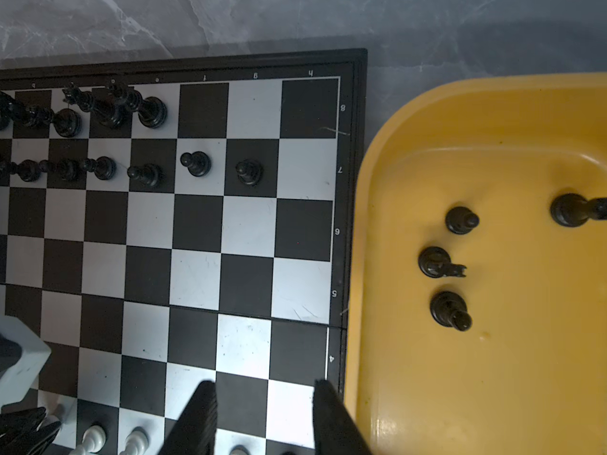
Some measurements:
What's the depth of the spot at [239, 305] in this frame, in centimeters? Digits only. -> 20.9
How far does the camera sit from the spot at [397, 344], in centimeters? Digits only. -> 21.6
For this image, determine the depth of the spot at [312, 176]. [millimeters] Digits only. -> 202
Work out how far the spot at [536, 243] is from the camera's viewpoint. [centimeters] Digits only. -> 20.8
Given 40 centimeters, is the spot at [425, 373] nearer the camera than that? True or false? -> True.
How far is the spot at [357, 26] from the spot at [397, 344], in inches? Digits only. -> 7.7
